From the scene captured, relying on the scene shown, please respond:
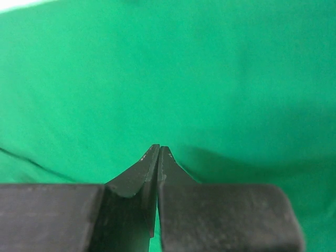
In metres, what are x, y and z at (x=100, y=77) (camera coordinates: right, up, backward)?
(-0.079, 0.061, -0.238)

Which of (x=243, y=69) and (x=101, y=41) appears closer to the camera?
(x=243, y=69)

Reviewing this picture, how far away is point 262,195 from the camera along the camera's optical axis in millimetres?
34

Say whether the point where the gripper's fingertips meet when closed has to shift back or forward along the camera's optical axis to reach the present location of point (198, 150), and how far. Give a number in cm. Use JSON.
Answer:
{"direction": "forward", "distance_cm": 3.9}

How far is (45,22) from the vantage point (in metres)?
0.275

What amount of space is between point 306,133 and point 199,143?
3.26 inches

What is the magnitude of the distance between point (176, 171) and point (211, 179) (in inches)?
3.97

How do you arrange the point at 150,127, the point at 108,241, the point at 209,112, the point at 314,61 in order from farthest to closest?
the point at 150,127
the point at 209,112
the point at 314,61
the point at 108,241

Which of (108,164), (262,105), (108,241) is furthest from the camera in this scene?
(108,164)

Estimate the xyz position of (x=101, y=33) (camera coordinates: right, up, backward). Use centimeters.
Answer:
(-7.4, 10.6, -22.6)

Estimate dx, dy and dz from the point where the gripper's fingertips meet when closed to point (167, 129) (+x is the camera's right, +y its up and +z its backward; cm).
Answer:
(0.6, 1.6, -5.3)

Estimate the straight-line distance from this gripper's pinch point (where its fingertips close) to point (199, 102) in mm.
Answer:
61

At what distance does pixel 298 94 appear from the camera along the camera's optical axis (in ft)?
0.464

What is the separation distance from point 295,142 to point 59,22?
11.60 inches

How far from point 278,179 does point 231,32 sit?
11.9 cm

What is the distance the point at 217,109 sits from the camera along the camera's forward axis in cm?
17.3

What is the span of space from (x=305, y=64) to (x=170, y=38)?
0.109m

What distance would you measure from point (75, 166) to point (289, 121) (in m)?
0.274

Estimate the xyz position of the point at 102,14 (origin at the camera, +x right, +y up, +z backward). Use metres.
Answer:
(-0.071, 0.123, -0.220)

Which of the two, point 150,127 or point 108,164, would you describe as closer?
point 150,127

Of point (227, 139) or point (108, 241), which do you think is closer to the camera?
point (108, 241)

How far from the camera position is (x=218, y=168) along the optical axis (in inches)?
7.14

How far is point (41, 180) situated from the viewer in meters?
0.359

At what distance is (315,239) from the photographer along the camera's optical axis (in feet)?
0.494

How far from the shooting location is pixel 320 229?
148 mm

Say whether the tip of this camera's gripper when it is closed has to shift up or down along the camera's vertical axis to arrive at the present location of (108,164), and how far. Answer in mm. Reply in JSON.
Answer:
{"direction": "down", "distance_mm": 29}

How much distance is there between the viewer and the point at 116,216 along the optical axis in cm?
4.9
